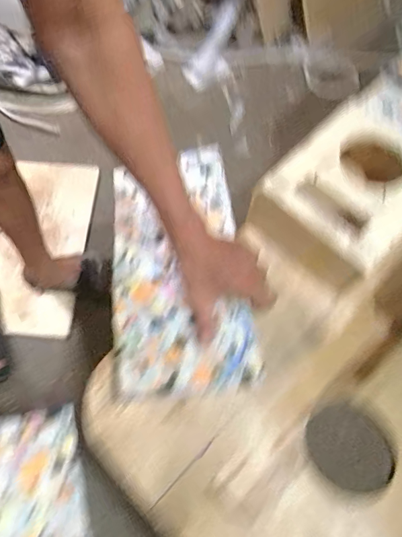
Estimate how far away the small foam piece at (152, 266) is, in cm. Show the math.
Edge pixels: (185, 150), (232, 388)
Actual span ≈ 33.1 cm
Apparent span = √((232 - 185)² + (388 - 150)²) = 243 px
Focal length ≈ 380 px
Depth = focal length × actual span / apparent span = 380 × 33.1 / 243 = 51.8 cm
